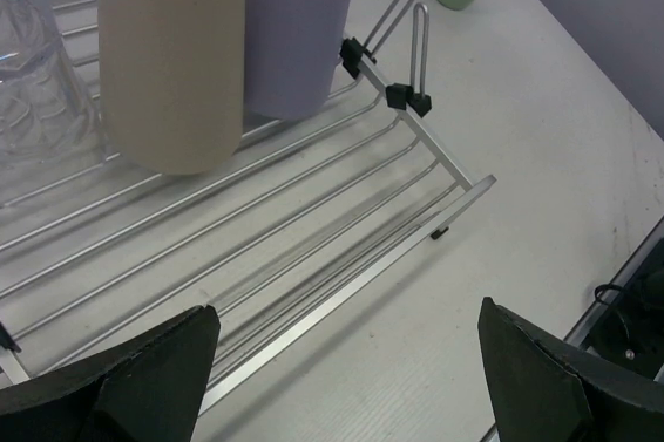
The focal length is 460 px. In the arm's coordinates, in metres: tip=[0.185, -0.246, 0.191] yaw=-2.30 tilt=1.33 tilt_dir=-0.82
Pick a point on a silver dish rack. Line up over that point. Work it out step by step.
Silver dish rack: at (101, 247)
Where the gripper would land: (258, 416)
Offset right in the picture ≈ -0.116 m
Offset up in the picture ≈ 0.100 m
Picture right, in the arm's axes = (cos(yaw), sin(yaw)) = (cos(-2.30), sin(-2.30)) = (-0.666, -0.746)
Picture up, in the arm's axes = (-sin(yaw), cos(yaw)) = (0.746, -0.666)
Move = offset right × picture right + offset up × picture up = -0.116 × (-0.666, -0.746) + 0.100 × (0.746, -0.666) = (0.152, 0.020) m
Goal = tip + move = (0.185, -0.246) + (0.152, 0.020) = (0.337, -0.226) m
Length of the move = √(0.152² + 0.020²) = 0.153 m
Already lined up (within 0.02 m)? 0.153 ≥ 0.02, so no
